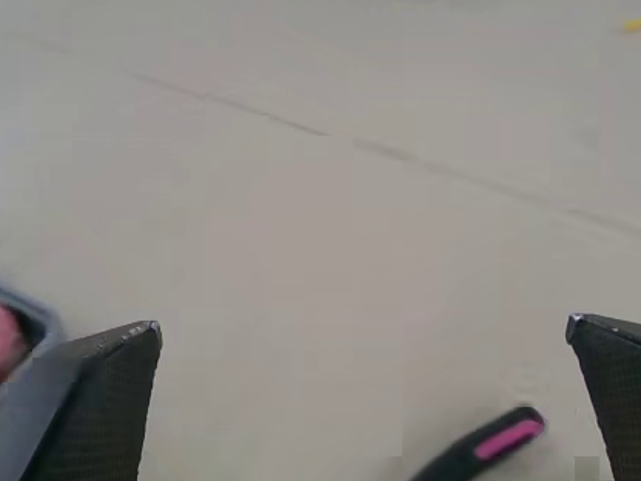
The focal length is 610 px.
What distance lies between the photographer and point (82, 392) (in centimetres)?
6.8

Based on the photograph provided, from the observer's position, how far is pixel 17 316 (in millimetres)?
245

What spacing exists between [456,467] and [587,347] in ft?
0.373

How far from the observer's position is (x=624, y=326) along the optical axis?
9.2 cm

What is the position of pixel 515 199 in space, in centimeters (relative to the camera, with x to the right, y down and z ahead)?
(10.0, -2.1, 31.8)

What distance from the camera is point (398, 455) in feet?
0.690

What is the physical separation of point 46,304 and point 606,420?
233 millimetres

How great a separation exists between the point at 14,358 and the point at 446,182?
0.223m

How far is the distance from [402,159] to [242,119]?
0.102m

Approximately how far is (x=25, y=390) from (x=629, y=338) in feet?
0.260

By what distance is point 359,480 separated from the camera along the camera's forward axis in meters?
0.204

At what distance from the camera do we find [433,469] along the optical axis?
0.196 meters

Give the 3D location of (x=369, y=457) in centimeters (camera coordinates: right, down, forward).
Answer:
(1.7, 7.6, 21.0)

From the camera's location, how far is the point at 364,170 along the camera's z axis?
1.102 ft

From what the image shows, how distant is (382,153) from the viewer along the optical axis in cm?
34.8

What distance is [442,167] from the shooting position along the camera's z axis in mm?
338

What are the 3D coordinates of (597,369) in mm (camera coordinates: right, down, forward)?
(43, 20, 95)
